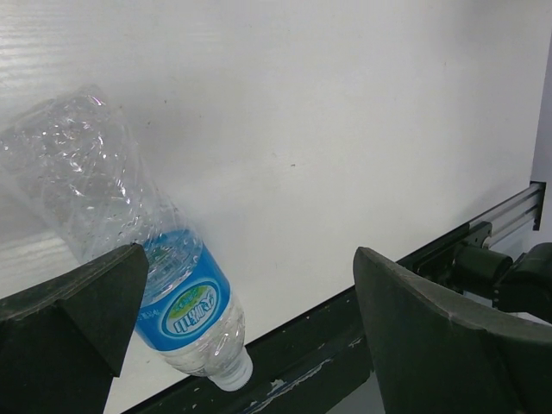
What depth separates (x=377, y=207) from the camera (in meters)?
0.40

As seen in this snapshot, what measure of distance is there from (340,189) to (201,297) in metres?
0.19

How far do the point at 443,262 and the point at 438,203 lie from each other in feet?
0.28

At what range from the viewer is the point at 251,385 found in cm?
33.5

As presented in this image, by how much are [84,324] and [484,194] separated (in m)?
0.58

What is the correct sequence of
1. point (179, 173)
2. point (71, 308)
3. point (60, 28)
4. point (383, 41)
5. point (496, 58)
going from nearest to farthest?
point (71, 308)
point (60, 28)
point (179, 173)
point (383, 41)
point (496, 58)

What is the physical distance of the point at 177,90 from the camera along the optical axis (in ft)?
0.78

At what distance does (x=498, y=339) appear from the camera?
0.06 meters

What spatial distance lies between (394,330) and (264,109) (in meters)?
0.21

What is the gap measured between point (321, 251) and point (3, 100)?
26.8cm

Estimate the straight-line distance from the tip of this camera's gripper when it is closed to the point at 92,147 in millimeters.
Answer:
125

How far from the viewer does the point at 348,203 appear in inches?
14.50

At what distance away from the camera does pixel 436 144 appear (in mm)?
446

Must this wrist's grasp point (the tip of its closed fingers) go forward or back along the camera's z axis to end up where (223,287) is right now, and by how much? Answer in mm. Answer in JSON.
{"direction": "forward", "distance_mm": 77}

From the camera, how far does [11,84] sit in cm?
18.3

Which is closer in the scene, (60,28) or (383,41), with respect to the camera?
(60,28)

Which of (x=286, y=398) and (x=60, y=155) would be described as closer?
(x=60, y=155)

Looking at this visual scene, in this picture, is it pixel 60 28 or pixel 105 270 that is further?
pixel 60 28

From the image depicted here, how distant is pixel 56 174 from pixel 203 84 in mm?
108

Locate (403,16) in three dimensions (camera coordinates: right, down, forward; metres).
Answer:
(0.121, -0.182, 0.362)

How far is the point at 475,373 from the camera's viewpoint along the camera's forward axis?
0.07m

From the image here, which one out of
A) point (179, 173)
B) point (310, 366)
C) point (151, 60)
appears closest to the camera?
point (151, 60)

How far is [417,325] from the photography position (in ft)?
0.29

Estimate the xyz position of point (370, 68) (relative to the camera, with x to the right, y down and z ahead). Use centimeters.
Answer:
(8.6, -12.7, 34.8)

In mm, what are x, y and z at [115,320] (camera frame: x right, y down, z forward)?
(-51, 36, 116)

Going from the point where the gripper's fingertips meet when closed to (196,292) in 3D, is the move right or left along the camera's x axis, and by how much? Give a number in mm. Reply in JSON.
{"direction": "left", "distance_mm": 33}

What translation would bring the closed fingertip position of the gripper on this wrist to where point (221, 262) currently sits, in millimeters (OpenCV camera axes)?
(-31, 25, 138)
